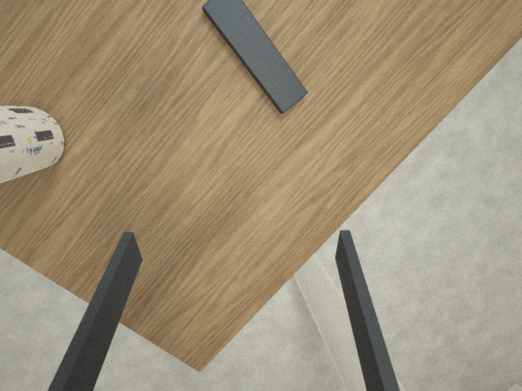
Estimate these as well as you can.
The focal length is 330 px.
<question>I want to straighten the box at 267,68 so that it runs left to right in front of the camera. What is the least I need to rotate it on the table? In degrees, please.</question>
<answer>51</answer>
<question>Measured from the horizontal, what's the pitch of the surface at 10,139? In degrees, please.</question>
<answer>90</answer>
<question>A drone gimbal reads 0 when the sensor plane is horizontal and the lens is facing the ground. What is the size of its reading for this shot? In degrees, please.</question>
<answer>16</answer>
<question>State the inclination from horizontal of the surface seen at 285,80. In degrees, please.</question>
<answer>0</answer>
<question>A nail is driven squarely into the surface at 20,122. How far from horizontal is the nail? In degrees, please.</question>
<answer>0</answer>
